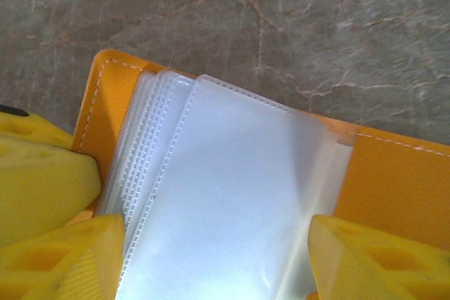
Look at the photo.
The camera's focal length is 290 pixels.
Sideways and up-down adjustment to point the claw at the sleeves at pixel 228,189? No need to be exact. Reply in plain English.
Lining the jaws up with the sleeves at pixel 228,189 requires a translation of 0.00 m right and 0.01 m up.
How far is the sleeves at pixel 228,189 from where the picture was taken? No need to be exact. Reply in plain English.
From the lens, the sleeves at pixel 228,189 is about 0.10 m away.
